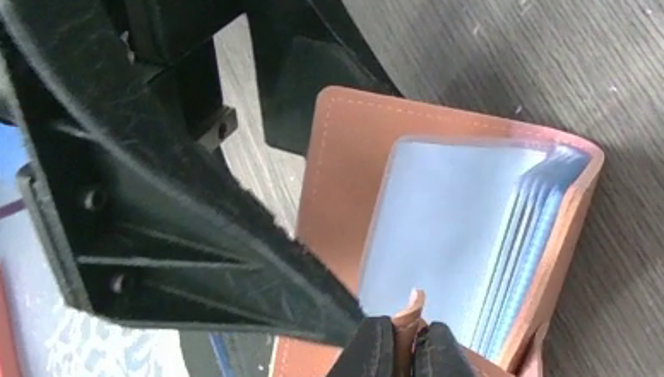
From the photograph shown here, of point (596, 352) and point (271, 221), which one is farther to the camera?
point (596, 352)

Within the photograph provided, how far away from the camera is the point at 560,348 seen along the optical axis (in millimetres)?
229

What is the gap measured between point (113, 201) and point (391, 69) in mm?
133

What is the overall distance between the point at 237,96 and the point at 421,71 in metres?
0.143

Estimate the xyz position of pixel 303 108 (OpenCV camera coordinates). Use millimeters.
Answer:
(-9, -27, 259)

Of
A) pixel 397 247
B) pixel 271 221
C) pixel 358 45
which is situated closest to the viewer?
pixel 271 221

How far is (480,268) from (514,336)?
0.021 meters

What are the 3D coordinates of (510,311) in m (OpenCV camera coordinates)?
(0.049, 0.033, 0.197)

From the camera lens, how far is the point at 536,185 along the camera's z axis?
0.645 feet

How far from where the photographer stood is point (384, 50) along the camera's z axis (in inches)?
11.81

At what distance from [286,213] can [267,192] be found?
19mm

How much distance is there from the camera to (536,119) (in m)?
0.237

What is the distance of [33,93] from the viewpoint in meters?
0.175

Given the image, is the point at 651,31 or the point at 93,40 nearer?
the point at 93,40

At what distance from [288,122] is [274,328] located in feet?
0.292

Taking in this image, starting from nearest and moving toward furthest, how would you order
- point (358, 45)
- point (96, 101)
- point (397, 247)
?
point (96, 101) < point (397, 247) < point (358, 45)

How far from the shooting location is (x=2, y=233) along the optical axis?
80.3 centimetres

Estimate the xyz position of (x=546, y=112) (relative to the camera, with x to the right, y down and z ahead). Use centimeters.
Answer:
(6.9, -2.4, 23.4)

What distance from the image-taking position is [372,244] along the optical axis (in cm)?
22.3

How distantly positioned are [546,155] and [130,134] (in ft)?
0.354

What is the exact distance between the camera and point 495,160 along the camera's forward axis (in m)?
0.207

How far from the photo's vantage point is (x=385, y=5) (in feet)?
0.978

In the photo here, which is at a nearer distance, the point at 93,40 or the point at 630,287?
the point at 93,40
